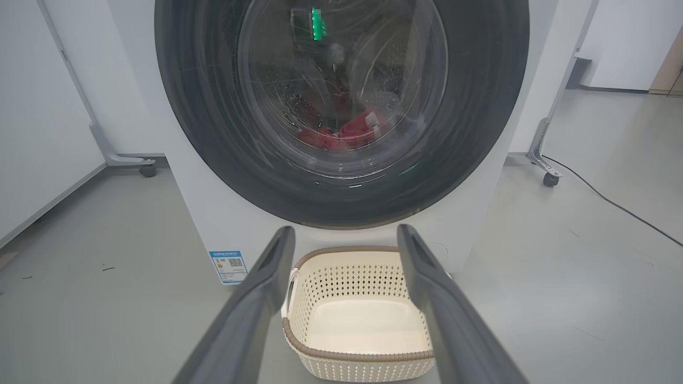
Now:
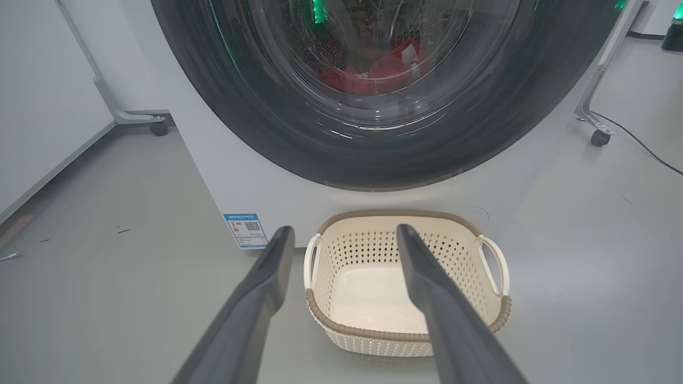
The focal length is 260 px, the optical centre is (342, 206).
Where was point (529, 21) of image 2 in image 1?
[454, 99]
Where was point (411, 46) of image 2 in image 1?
[372, 112]
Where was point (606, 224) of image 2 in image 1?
[557, 256]
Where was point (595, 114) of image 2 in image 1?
[547, 158]
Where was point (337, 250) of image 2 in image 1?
[313, 284]
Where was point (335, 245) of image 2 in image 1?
[312, 279]
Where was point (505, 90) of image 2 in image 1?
[442, 148]
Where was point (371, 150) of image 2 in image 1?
[340, 194]
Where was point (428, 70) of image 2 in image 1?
[387, 131]
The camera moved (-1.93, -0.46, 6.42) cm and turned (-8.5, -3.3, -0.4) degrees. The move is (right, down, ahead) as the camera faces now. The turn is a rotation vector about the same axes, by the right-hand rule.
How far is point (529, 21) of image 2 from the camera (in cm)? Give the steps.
Match in image 1: (454, 99)
Lens distortion: too large to triangulate
Depth ≈ 26.5 cm
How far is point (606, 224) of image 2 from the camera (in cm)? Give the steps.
Match in image 1: (557, 256)
Lens distortion: too large to triangulate
Depth ≈ 64.0 cm
